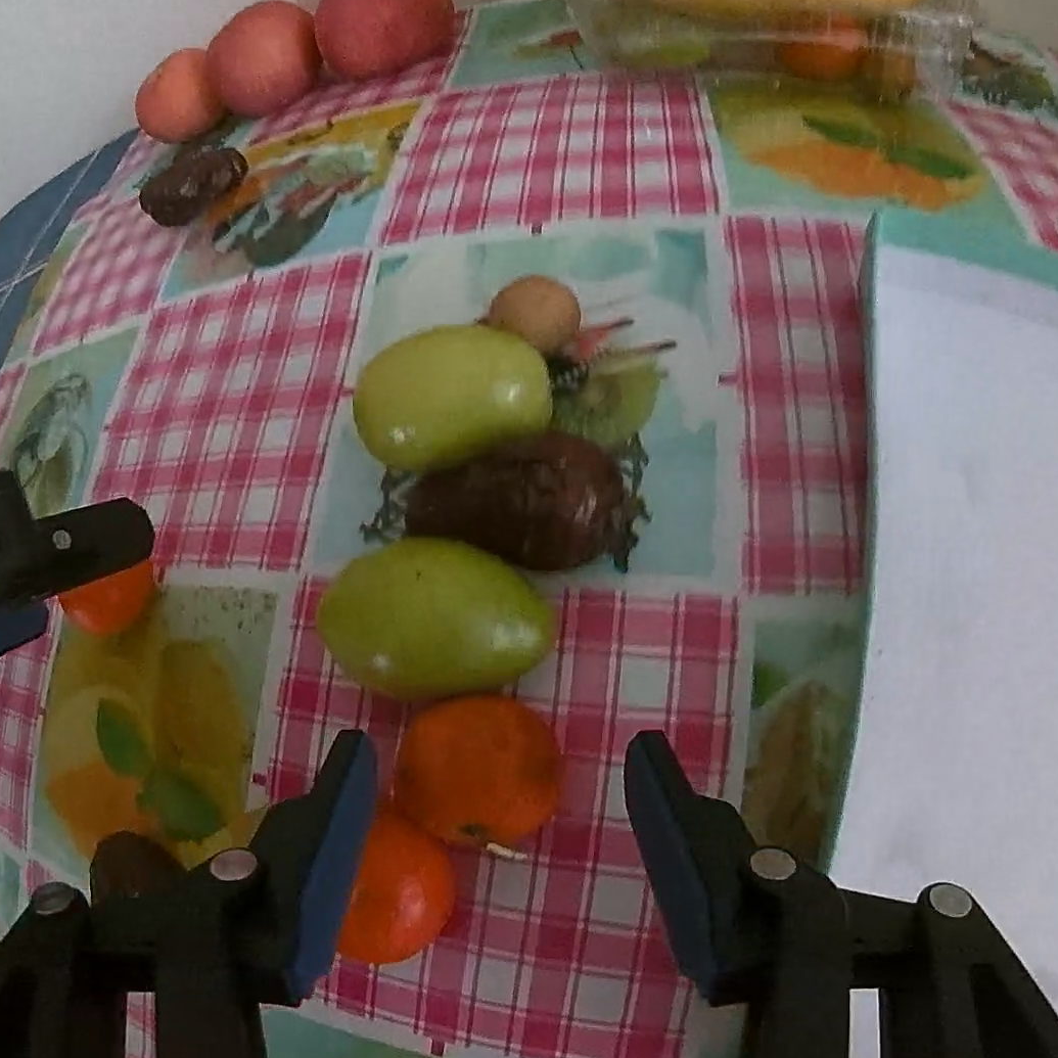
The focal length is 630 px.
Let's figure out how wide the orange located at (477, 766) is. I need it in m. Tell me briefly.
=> I'd put it at 0.034 m.
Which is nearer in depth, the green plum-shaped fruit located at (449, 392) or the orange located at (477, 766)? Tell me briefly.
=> The orange is in front.
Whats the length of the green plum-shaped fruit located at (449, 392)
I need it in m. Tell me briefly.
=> I'd guess 0.050 m.
